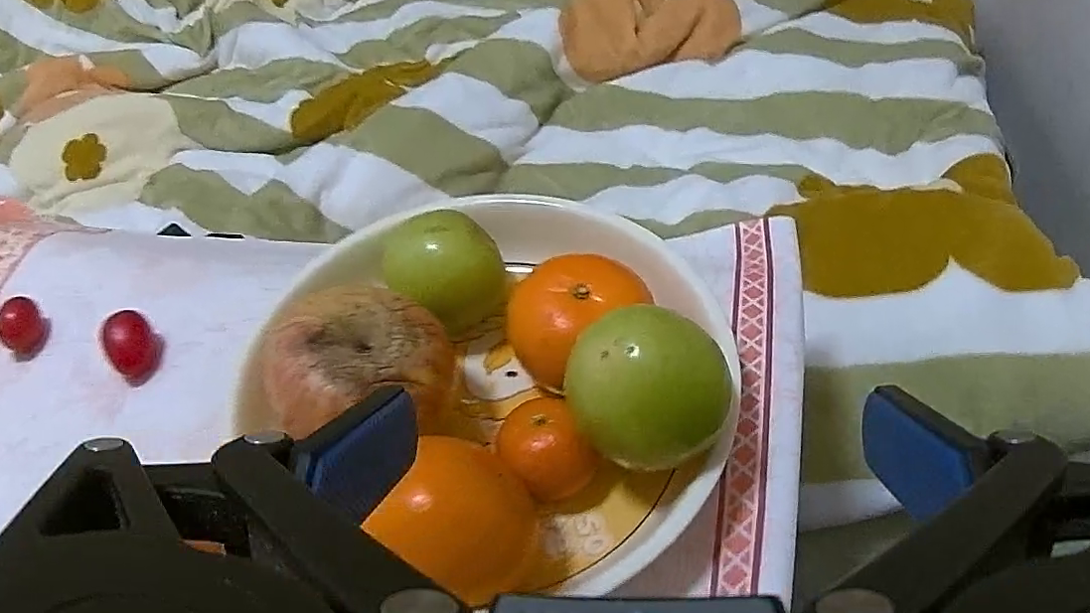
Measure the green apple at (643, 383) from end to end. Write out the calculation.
True size ≈ 5.4 cm
Edge pixels: (588, 328), (707, 447)
Size in pixels = √((707 − 588)² + (447 − 328)²) = 168 px
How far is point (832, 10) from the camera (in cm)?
91.1
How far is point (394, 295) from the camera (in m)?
0.264
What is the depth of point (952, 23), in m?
0.907
